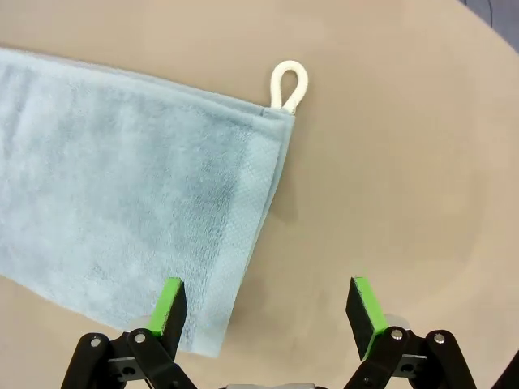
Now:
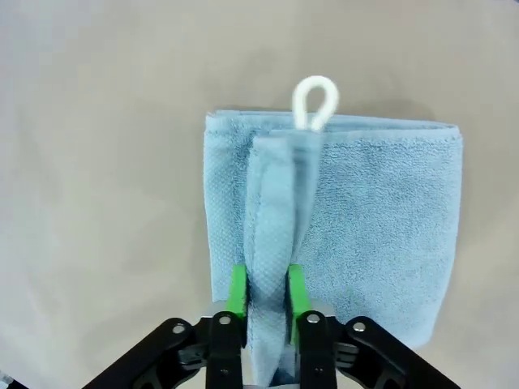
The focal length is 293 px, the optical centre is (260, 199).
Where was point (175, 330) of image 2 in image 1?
on the gripper
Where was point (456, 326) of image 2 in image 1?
[209, 329]
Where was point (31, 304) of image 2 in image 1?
out of view
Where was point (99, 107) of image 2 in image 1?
out of view
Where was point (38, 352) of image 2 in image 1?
out of view
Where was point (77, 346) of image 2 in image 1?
out of view
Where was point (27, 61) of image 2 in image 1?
out of view
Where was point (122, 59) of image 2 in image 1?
out of view
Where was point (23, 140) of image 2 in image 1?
out of view
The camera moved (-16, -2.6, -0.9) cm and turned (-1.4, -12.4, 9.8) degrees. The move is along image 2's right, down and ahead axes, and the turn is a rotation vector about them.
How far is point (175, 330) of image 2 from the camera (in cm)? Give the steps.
In image 1: it moves with the camera, so can't triangulate
Depth ≈ 9.0 cm
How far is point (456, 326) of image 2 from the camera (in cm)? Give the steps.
In image 1: (209, 329)
Lens distortion: too large to triangulate
Depth ≈ 21.2 cm
